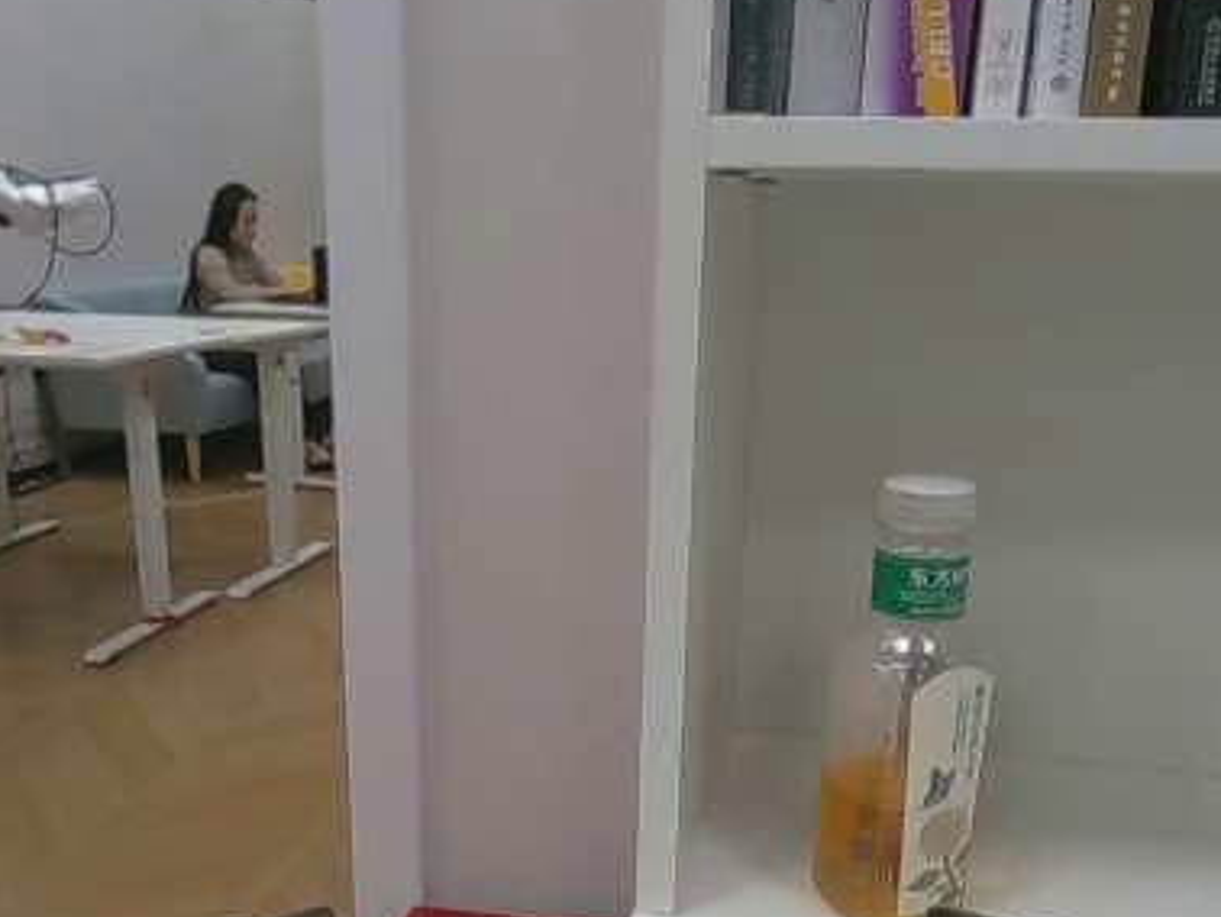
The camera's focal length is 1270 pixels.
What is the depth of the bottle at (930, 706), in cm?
53.8
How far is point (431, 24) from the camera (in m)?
0.723
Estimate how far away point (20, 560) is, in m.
3.875
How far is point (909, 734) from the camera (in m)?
0.539
